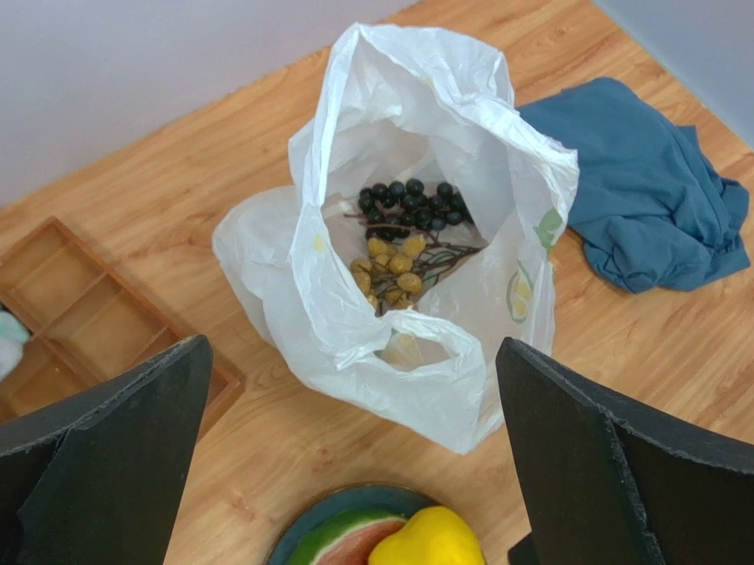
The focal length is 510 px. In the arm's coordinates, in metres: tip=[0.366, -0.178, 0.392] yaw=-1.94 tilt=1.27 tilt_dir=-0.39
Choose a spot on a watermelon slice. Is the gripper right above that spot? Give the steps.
Watermelon slice: pixel (340, 542)
Spot straight below the gripper: (332, 456)
Offset right in the picture ≈ 0.008 m
Offset up in the picture ≈ -0.073 m
Picture right, in the arm's axes = (cos(yaw), sin(yaw)) = (cos(-1.94), sin(-1.94)) = (-0.361, -0.933)
Picture up, in the arm's axes = (-sin(yaw), cos(yaw)) = (0.933, -0.361)
Move = offset right * picture right + offset up * picture up = 0.008 * (-0.361, -0.933) + (-0.073) * (0.933, -0.361) = (-0.071, 0.019) m
New position = tip + move = (0.366, -0.178) + (-0.071, 0.019) = (0.295, -0.159) m
Distance to move = sqrt((-0.071)^2 + 0.019^2) = 0.073 m
Lined up (within 0.02 m)? 0.073 >= 0.02, so no
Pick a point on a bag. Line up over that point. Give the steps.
Bag: pixel (417, 118)
Spot straight below the gripper: (332, 456)
Offset right in the picture ≈ 0.067 m
Offset up in the picture ≈ 0.279 m
Picture right, in the arm's axes = (cos(yaw), sin(yaw)) = (cos(-1.94), sin(-1.94)) = (-0.361, -0.933)
Picture up, in the arm's axes = (-sin(yaw), cos(yaw)) = (0.933, -0.361)
Move = offset right * picture right + offset up * picture up = 0.067 * (-0.361, -0.933) + 0.279 * (0.933, -0.361) = (0.236, -0.163) m
New position = tip + move = (0.366, -0.178) + (0.236, -0.163) = (0.602, -0.341) m
Distance to move = sqrt(0.236^2 + (-0.163)^2) = 0.287 m
Lined up to begin with (within 0.02 m)? 0.287 >= 0.02, so no
